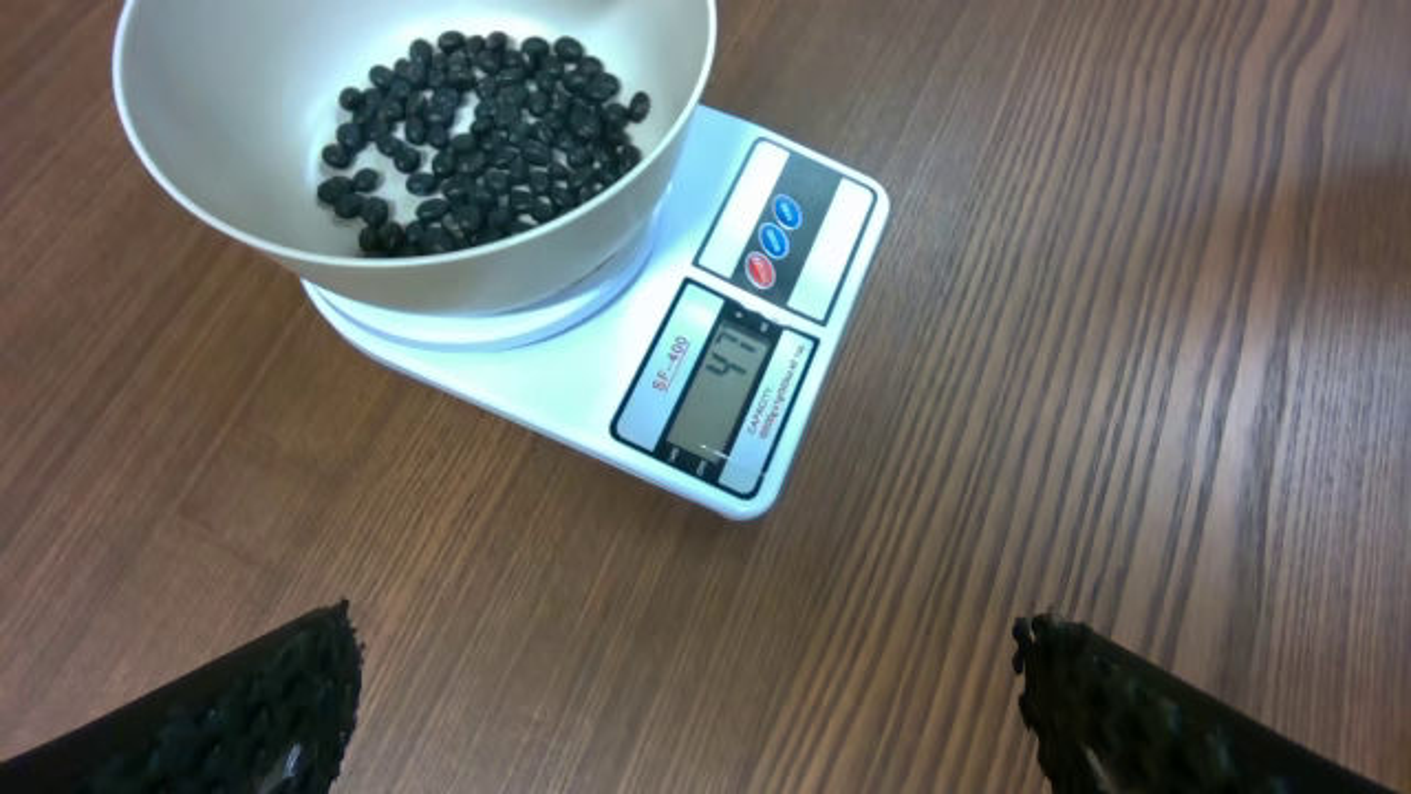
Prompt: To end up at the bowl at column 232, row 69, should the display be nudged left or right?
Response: left

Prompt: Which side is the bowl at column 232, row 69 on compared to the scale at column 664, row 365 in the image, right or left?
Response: left

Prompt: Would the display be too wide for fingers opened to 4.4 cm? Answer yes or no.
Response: no

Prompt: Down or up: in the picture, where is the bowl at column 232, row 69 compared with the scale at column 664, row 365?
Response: up

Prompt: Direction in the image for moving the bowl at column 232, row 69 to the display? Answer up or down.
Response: down

